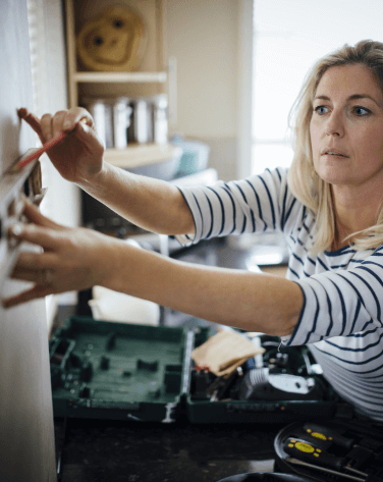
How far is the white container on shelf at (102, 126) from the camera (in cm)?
268.2
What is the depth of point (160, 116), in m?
2.90
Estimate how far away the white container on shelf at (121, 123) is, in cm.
272.7
